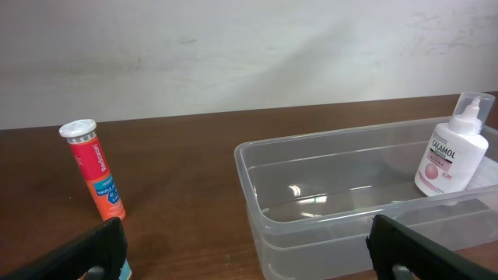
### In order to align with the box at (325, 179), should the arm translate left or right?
Right.

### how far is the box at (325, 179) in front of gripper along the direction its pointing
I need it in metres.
0.216 m.

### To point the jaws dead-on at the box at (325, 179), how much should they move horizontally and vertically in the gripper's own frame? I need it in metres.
Right by 0.103 m and down by 0.127 m.

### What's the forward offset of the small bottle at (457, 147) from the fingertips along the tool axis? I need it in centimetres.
19.8 cm.

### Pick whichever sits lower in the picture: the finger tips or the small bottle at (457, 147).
The finger tips.

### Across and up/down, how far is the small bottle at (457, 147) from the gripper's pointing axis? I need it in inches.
Right by 9.9 in and down by 2.7 in.

